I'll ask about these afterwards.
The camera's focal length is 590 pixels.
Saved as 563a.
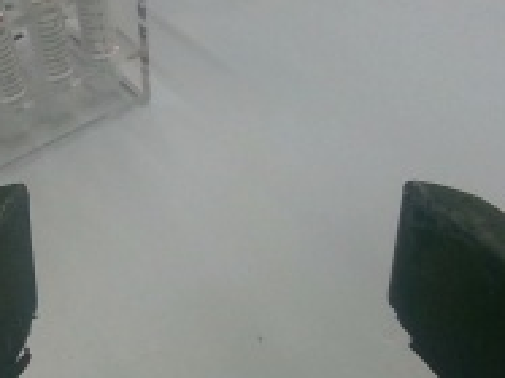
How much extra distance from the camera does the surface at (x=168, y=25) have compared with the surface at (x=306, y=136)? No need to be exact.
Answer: 5cm
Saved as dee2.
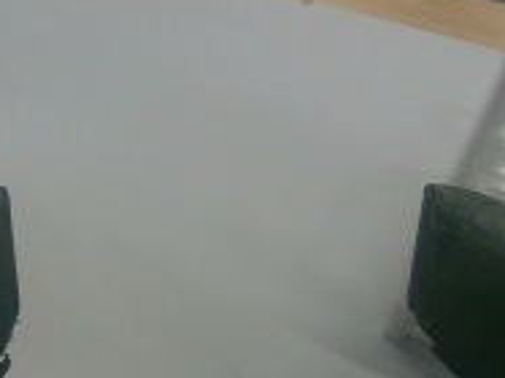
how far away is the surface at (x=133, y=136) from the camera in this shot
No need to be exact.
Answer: 30cm
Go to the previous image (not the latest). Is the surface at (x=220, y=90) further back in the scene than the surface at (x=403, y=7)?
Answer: No
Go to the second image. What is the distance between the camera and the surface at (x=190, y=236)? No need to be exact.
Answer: 25cm
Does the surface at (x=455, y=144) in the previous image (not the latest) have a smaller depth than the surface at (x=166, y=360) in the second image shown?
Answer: No
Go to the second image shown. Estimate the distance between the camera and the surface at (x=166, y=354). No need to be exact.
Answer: 21cm
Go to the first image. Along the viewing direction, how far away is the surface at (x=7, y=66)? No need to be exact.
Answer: 23cm
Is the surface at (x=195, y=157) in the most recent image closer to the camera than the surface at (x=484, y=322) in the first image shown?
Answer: No
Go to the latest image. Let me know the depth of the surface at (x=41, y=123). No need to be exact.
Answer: 30cm
